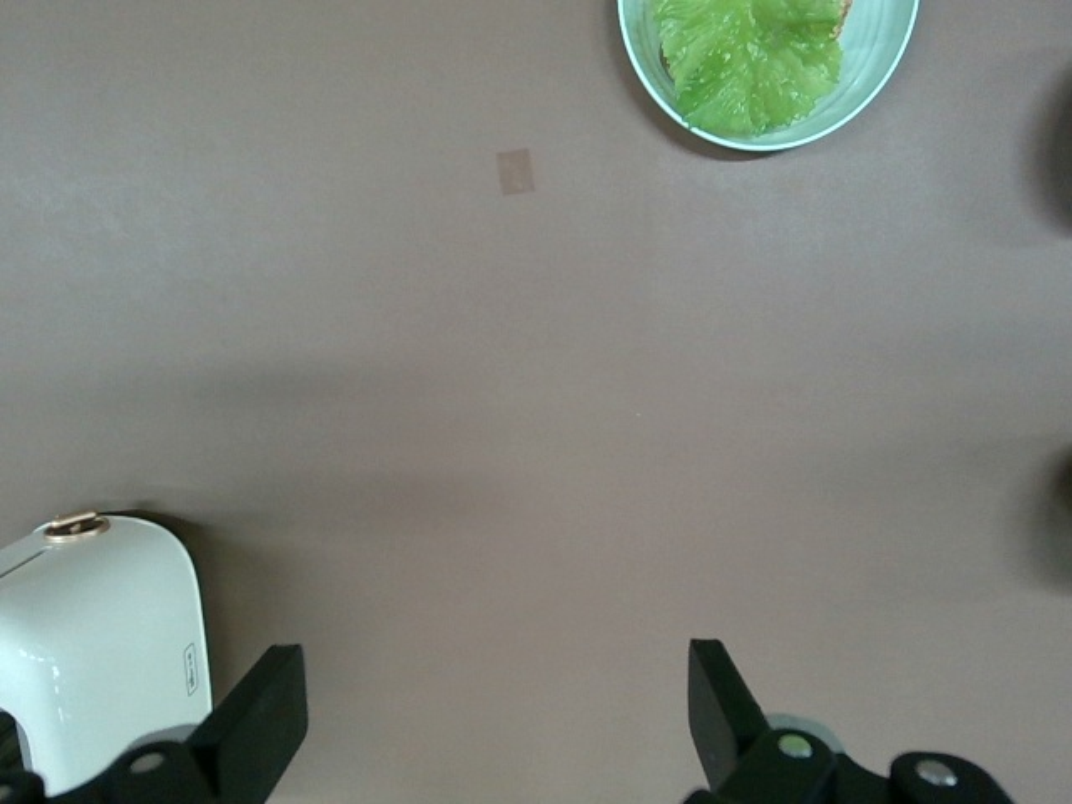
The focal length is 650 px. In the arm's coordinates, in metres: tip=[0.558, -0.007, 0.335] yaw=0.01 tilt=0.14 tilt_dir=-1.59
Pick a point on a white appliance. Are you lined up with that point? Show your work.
White appliance: at (91, 645)
Going straight down, the gripper lands at: (529, 391)
Gap right in the picture: about -0.276 m
Gap up in the picture: about -0.132 m
Picture right, in the arm's axes = (cos(yaw), sin(yaw)) = (cos(0.01), sin(0.01)) = (1.000, 0.010)
Picture up, in the arm's axes = (-sin(yaw), cos(yaw)) = (-0.010, 1.000)
Move = gap right * picture right + gap up * picture up = -0.276 * (1.000, 0.010) + (-0.132) * (-0.010, 1.000) = (-0.275, -0.135) m
New position = tip + move = (0.558, -0.007) + (-0.275, -0.135) = (0.283, -0.142) m
Distance to move = sqrt((-0.275)^2 + (-0.135)^2) = 0.306 m
Lined up (within 0.02 m)? 0.306 >= 0.02, so no
